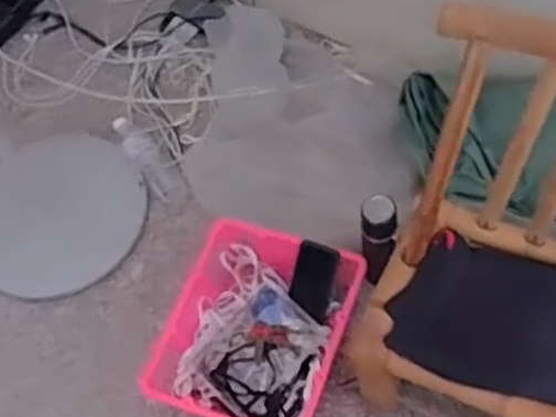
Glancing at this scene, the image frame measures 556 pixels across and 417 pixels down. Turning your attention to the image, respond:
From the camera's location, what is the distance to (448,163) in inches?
40.74

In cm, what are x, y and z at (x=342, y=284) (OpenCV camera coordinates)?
(12.1, 14.2, 138.7)

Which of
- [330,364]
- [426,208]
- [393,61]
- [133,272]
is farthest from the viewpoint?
[393,61]

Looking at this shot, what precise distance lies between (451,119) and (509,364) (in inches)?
14.98

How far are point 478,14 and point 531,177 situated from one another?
21.91 inches

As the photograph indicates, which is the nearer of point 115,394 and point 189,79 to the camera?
point 115,394

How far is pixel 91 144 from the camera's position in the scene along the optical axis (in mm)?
1604

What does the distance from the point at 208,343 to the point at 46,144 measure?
557mm

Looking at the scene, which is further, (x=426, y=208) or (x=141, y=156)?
(x=141, y=156)

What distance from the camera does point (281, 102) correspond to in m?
1.552

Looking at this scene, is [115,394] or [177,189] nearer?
[115,394]

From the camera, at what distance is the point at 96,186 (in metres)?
1.584

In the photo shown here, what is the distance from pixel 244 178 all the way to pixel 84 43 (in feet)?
1.974

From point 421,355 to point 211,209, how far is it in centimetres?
60.9

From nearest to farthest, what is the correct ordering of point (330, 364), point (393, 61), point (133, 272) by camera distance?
point (330, 364) < point (133, 272) < point (393, 61)

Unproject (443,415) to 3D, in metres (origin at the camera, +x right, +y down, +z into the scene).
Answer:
(0.291, 0.364, 1.296)

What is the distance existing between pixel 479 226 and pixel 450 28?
0.388m

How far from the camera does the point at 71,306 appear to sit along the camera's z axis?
1510 millimetres

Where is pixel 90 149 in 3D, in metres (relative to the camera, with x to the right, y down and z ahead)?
(-0.393, -0.124, 1.599)

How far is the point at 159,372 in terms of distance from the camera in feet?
4.398

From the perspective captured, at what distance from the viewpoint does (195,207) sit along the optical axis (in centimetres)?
160.0

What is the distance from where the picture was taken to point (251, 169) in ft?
5.165

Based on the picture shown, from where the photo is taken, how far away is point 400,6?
1.667 meters
